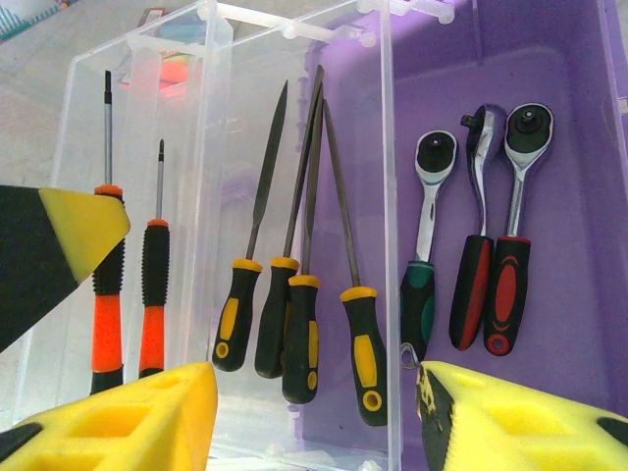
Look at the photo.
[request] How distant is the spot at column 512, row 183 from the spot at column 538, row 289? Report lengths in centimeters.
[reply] About 6.5 centimeters
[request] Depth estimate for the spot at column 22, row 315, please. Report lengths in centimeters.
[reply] About 12.0 centimeters
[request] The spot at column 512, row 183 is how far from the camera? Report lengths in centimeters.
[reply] About 23.3 centimeters
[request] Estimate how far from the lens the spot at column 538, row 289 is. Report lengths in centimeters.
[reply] About 22.0 centimeters
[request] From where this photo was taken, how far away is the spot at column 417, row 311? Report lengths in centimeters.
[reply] About 23.3 centimeters
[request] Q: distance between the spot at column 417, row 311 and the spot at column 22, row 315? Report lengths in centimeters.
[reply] About 19.3 centimeters
